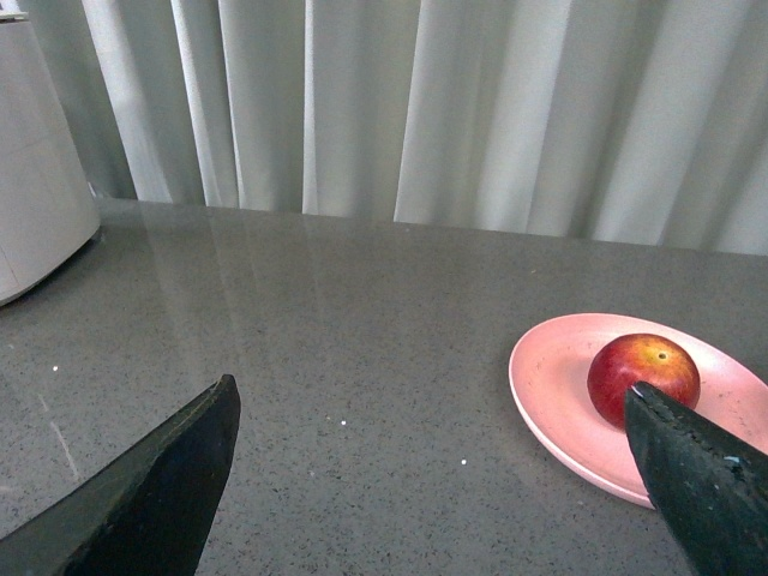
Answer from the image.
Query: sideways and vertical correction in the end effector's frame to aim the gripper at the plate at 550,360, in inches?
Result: 6.0 inches right and 8.6 inches down.
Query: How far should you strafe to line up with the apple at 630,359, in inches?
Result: 7.3 inches right.
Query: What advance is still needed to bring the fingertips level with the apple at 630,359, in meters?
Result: About 0.222 meters.
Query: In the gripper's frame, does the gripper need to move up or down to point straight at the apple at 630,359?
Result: Down.
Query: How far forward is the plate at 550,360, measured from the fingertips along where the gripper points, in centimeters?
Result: About 29.2 centimeters.
